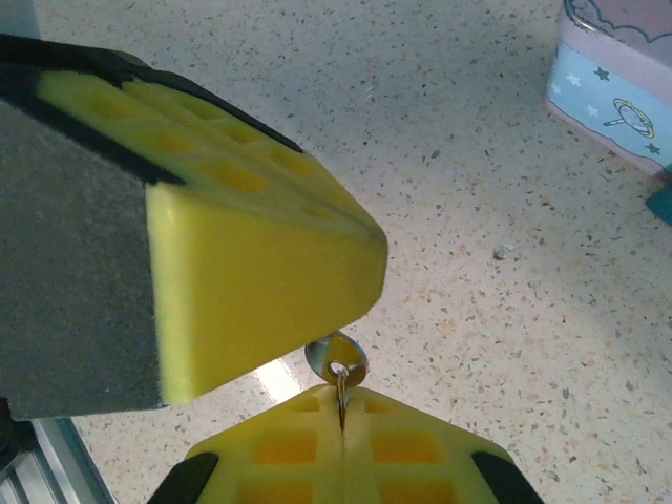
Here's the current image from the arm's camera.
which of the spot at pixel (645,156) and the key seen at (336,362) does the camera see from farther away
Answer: spot at pixel (645,156)
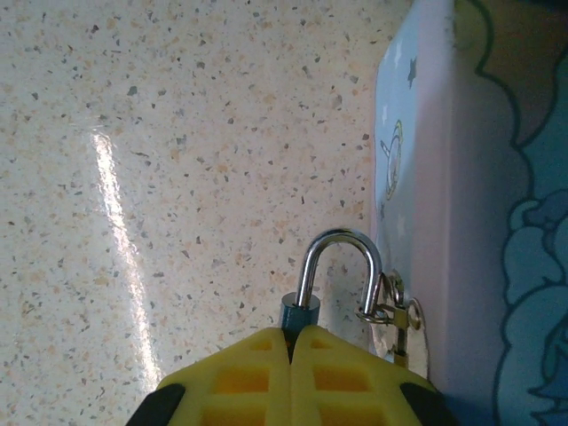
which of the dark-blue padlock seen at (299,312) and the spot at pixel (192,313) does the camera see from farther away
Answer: spot at pixel (192,313)
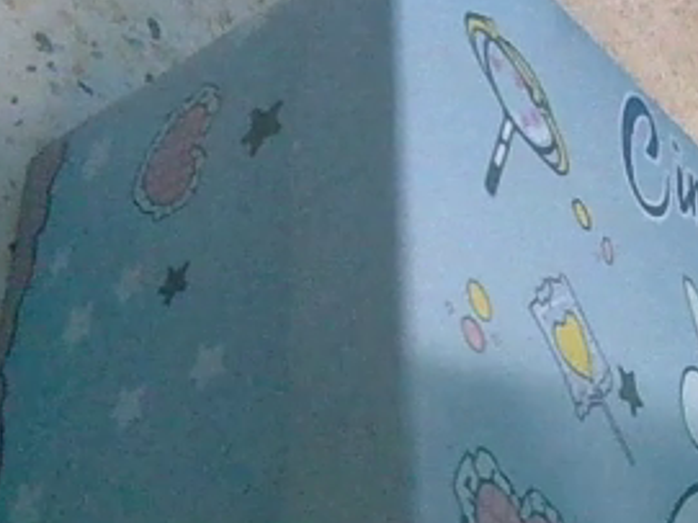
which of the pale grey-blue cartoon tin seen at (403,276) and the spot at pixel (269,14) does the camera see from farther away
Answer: spot at pixel (269,14)
